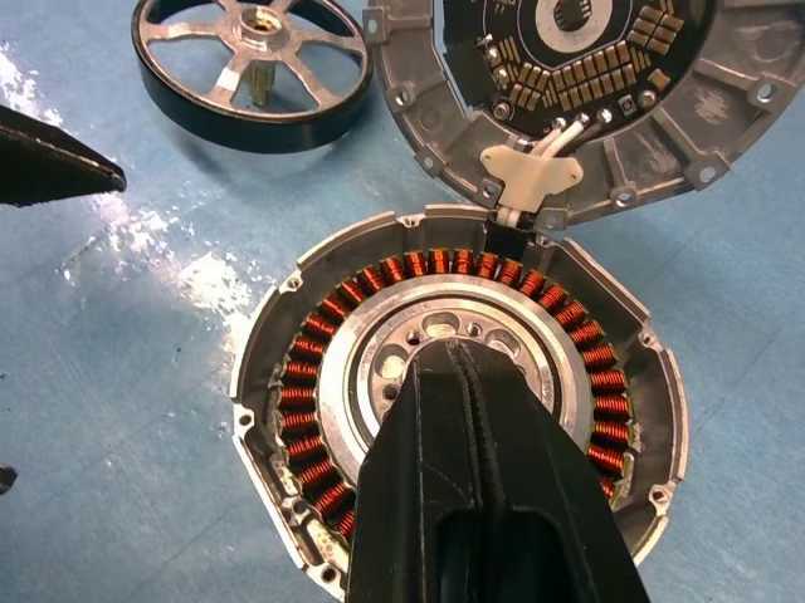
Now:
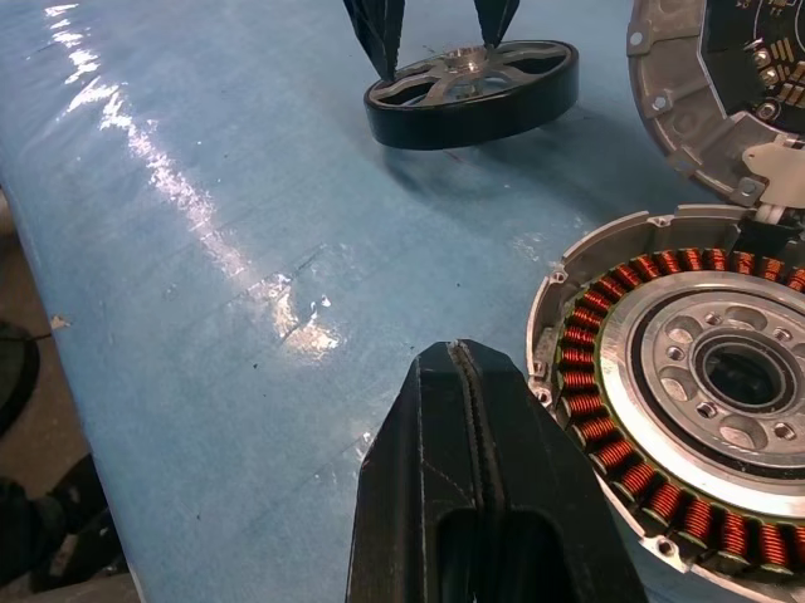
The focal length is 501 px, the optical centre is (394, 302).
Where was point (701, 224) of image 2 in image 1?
[452, 223]
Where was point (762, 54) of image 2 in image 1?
[493, 52]
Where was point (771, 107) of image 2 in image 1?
[504, 107]
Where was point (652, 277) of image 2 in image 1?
[395, 280]
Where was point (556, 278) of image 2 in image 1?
[290, 286]
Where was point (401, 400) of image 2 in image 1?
on the gripper
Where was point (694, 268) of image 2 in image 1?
[438, 271]
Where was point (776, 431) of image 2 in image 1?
hidden
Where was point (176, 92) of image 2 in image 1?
out of view
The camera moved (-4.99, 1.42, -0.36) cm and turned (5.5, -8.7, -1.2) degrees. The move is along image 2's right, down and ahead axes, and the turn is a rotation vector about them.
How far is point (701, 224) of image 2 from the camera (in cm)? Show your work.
In image 1: (452, 223)
Lens distortion: small
Corrected for the turn = (452, 223) rotated by (-5.5, 8.7, 1.2) degrees = (531, 272)
Parallax in x = 531 − 701 = -170 px
Pixels from centre = 531 − 394 = 137 px
Depth = (focal length × move right − pixels from centre × move ahead) ÷ parallax = (501 × (-4.99) − 137 × (-0.36)) ÷ (-170) = (-2499.99 − (-49.32)) ÷ (-170) = -2450.67 ÷ (-170) = 14.4 cm
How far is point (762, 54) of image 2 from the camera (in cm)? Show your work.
In image 1: (493, 52)
Lens distortion: small
Corrected for the turn = (493, 52) rotated by (-5.5, 8.7, 1.2) degrees = (574, 103)
Parallax in x = 574 − 762 = -188 px
Pixels from centre = 574 − 394 = 180 px
Depth = (focal length × move right − pixels from centre × move ahead) ÷ parallax = (501 × (-4.99) − 180 × (-0.36)) ÷ (-188) = (-2499.99 − (-64.8)) ÷ (-188) = -2435.19 ÷ (-188) = 13.0 cm
